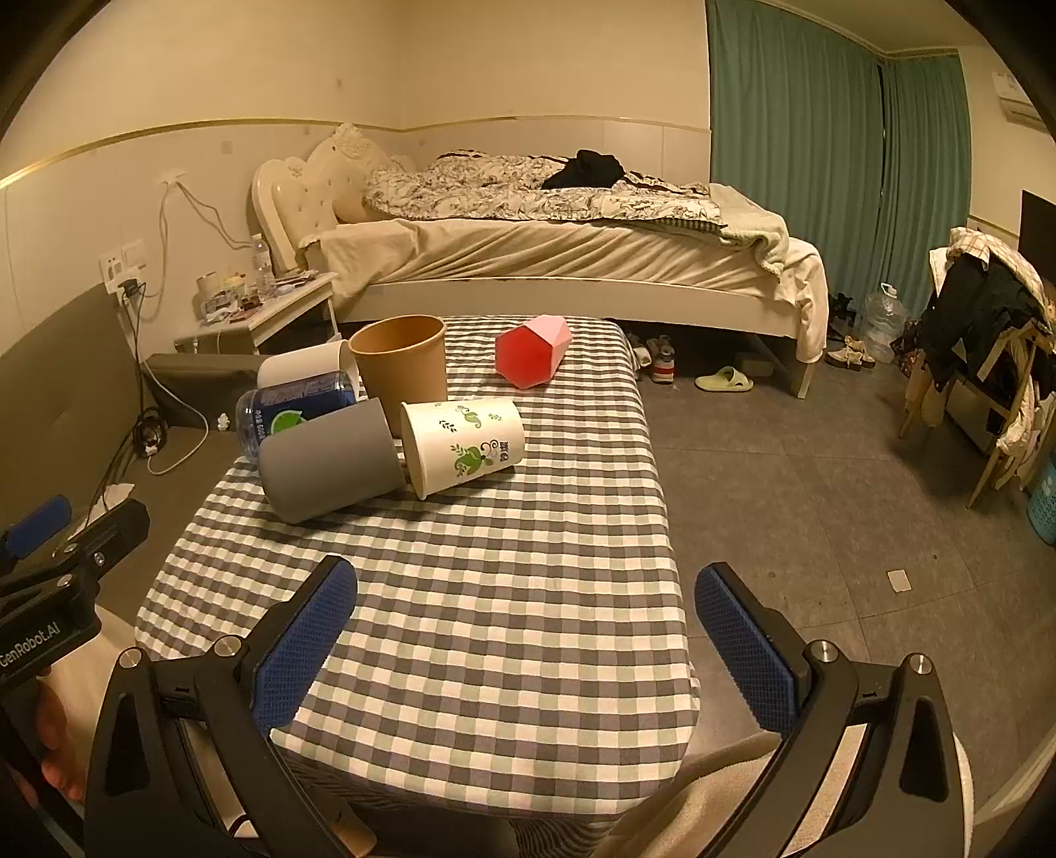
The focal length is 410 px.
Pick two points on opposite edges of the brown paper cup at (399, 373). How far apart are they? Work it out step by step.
Actual span ≈ 7.4 cm
Edge pixels: (365, 387), (445, 356)
Span in the image = √((445 - 365)² + (387 - 356)²) = 86 px
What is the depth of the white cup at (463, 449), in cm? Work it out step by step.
Actual span ≈ 5.8 cm
Edge pixels: (461, 400), (465, 481)
Span in the image = √((465 - 461)² + (481 - 400)²) = 81 px
Depth = focal length × actual span / span in the image = 410 × 5.8 / 81 = 29.4 cm
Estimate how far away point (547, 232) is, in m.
1.181
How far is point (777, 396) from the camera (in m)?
1.389
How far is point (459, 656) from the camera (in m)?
0.200
